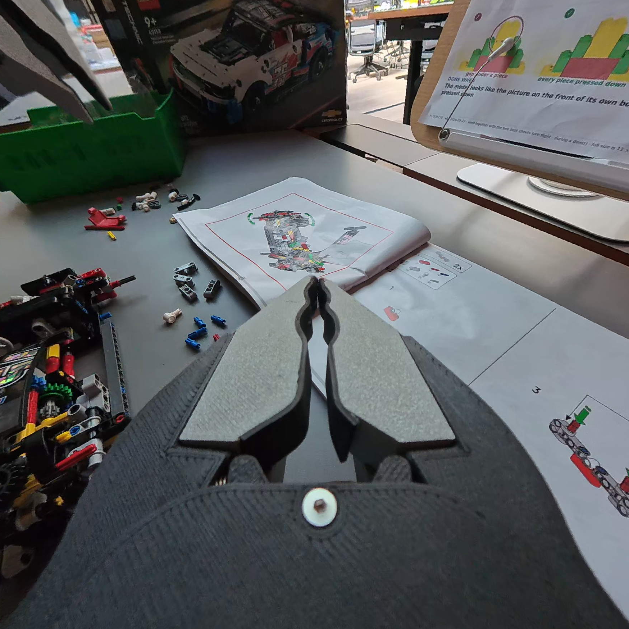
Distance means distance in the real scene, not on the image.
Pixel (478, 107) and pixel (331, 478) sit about 37.8 cm from each other.
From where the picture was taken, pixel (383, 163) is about 48.0 cm away.
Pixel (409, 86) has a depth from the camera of 203.8 cm.
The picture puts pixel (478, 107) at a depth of 30.1 cm.
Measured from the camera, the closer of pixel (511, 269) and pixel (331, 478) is pixel (331, 478).
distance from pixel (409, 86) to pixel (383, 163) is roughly 216.1 cm
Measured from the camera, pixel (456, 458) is 6.2 cm away.
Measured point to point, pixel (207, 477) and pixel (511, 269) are 30.0 cm apart.
